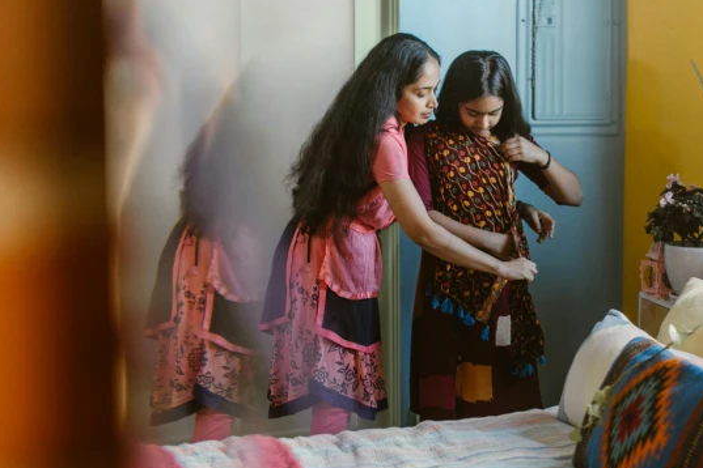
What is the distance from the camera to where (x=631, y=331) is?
1584 mm

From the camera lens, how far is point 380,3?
5.20ft

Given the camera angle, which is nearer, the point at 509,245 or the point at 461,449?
the point at 461,449

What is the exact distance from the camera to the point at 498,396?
7.34 ft

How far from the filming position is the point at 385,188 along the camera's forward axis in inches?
77.4

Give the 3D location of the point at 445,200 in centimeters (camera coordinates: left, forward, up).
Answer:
(-22, 221, 8)

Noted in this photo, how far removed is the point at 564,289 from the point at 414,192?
0.71 metres

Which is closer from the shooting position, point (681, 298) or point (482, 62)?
point (681, 298)

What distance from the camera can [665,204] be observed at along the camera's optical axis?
2.15m

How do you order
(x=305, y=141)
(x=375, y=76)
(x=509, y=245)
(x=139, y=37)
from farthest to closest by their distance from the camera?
(x=509, y=245) → (x=375, y=76) → (x=305, y=141) → (x=139, y=37)

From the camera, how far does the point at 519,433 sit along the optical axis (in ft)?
5.16

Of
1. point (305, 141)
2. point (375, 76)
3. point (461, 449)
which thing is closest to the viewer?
point (305, 141)

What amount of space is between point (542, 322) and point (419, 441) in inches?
42.4

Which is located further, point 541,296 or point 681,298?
point 541,296

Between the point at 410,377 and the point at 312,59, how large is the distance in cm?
155

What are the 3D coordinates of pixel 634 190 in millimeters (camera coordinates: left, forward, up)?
(-781, 2548, 122)

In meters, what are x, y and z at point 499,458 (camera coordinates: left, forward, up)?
(-0.23, 1.44, -0.35)

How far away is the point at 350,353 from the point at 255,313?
122 centimetres

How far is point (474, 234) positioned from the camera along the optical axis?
2206 mm

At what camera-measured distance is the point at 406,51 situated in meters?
2.02

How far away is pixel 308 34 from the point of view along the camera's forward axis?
927 millimetres

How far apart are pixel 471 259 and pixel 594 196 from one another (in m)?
0.56

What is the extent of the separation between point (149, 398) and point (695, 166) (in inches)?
93.2
